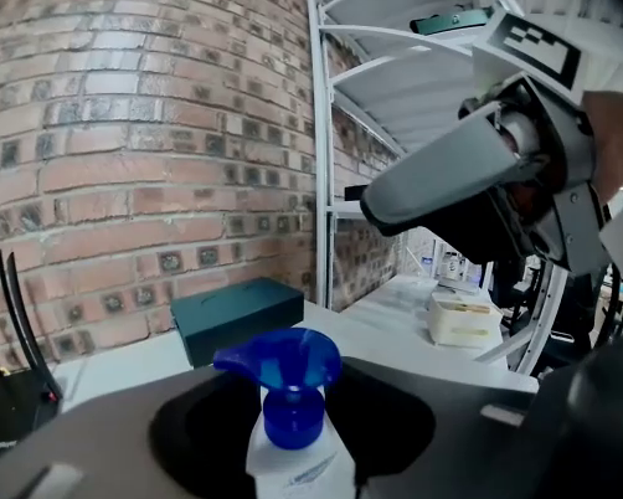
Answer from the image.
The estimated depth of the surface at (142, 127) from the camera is 23.5 centimeters.
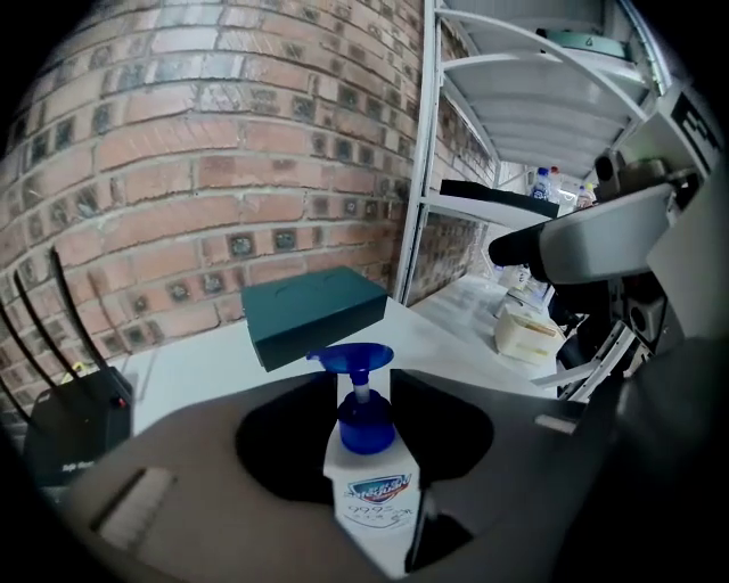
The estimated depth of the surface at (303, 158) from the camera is 25.6 centimeters.
